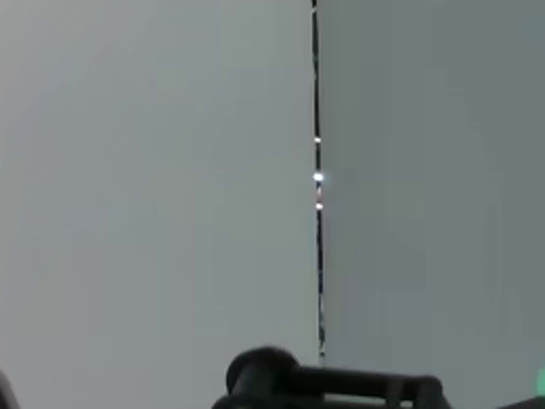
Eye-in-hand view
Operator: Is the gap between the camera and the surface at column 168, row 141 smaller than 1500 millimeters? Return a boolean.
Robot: true
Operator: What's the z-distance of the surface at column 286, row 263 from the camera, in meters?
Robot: The surface at column 286, row 263 sits about 0.929 meters away.
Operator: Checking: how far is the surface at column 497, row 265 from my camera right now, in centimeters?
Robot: I'd say 77.9 centimeters.
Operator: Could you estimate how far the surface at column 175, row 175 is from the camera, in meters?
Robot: 0.894 meters, roughly.
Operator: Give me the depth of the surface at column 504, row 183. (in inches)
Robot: Roughly 30.7 inches from the viewpoint.
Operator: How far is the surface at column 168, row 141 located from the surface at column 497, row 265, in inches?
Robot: About 10.0 inches apart.
